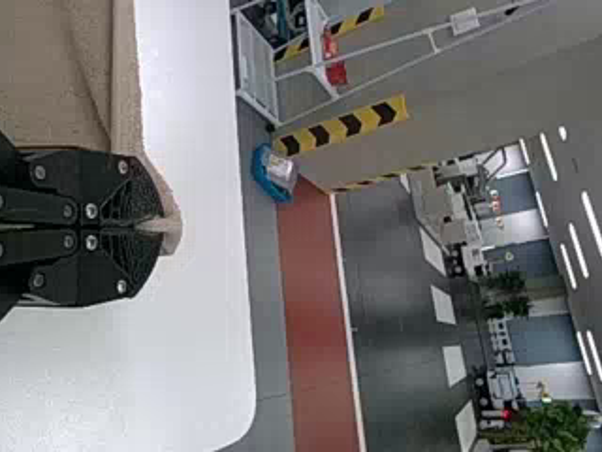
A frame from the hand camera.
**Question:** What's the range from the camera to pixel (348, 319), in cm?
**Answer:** It's roughly 293.3 cm from the lens.

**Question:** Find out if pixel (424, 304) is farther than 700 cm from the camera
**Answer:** No.

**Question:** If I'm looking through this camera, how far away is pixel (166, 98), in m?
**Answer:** Close to 0.417 m.

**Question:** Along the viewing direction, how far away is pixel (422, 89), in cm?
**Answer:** That's 205.0 cm.

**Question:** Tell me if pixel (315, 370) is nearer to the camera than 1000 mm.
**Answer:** No.

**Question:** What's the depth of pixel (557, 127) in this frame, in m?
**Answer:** That's 2.387 m.

